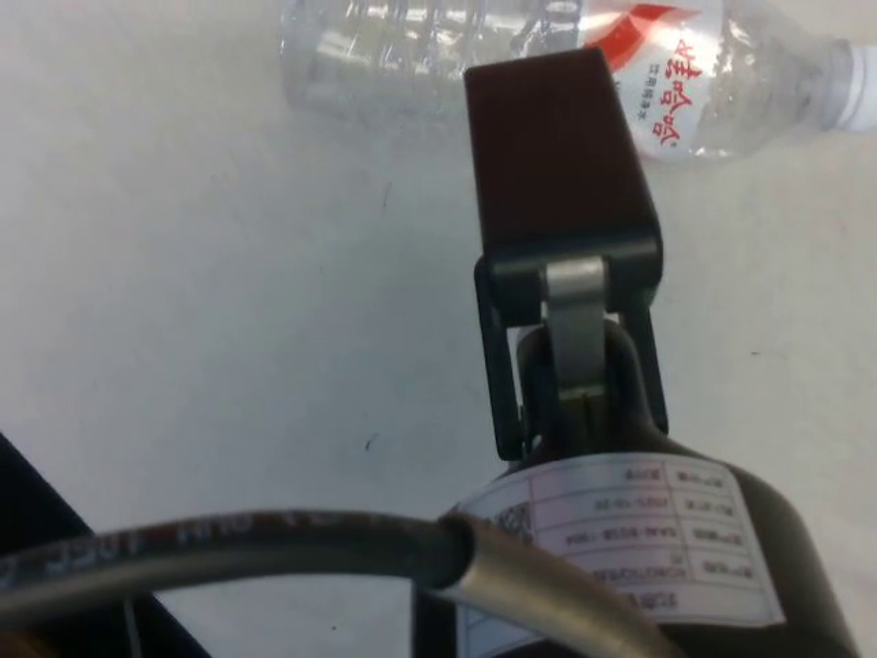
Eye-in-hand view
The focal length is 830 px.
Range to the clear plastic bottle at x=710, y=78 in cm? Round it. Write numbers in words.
twenty-nine centimetres
